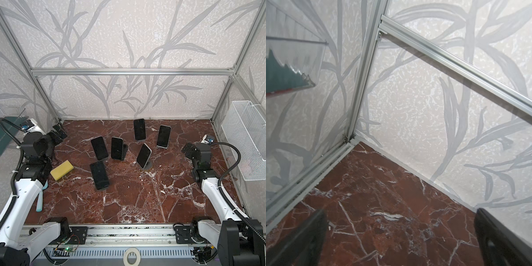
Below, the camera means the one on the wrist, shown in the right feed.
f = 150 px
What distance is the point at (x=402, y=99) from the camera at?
51.4cm

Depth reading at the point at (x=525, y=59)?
36.4cm

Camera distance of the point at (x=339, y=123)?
55.1cm

